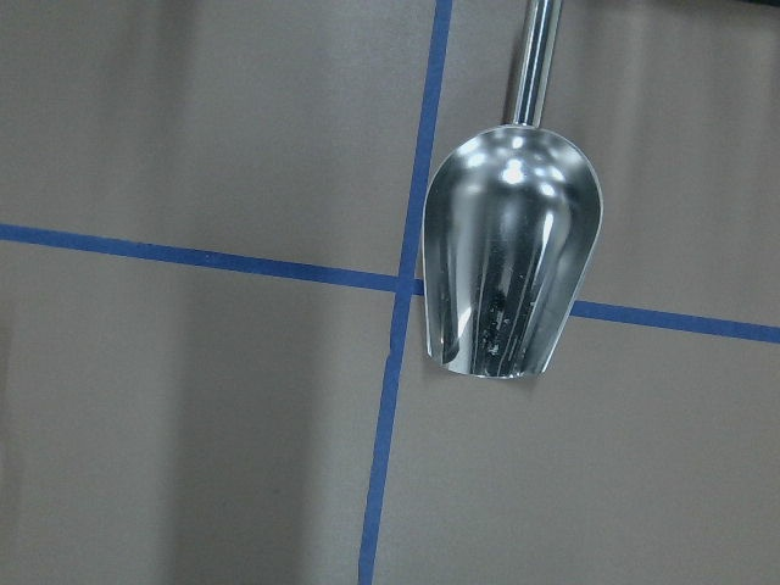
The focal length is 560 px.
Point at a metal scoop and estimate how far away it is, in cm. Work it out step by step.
Position in the image: (513, 204)
Edges: (429, 188), (600, 188)
Apparent size = 600 - 429 = 171 px
Physical size: about 9.1 cm
Distance from the camera = focal length * physical size / apparent size = 560 * 9.1 / 171 = 29.8 cm
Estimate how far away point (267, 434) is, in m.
0.351
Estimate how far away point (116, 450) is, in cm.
35.2
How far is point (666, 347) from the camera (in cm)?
34.7
